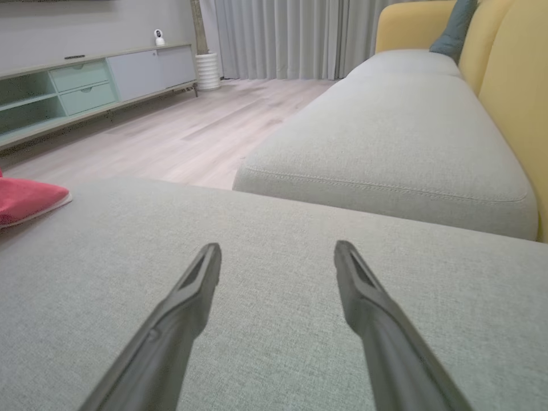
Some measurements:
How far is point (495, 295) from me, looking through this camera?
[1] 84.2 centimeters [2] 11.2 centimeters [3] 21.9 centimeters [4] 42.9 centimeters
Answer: 3
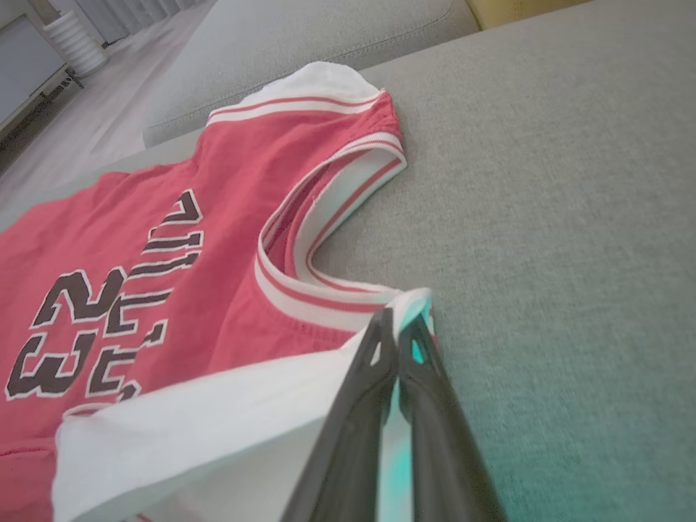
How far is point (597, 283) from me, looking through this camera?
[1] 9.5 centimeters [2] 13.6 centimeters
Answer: 2
